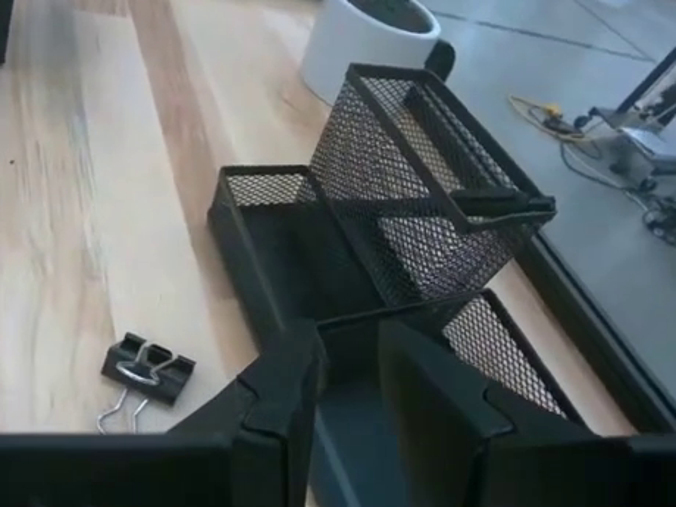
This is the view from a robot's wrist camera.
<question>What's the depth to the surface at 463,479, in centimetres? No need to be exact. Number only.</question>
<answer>7</answer>
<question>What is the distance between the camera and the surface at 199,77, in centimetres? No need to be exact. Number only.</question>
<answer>35</answer>
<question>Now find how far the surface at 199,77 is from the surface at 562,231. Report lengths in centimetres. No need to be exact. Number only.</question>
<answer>208</answer>
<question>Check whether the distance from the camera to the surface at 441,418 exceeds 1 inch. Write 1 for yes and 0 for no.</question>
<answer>1</answer>
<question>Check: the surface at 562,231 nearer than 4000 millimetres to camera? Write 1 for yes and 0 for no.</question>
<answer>1</answer>
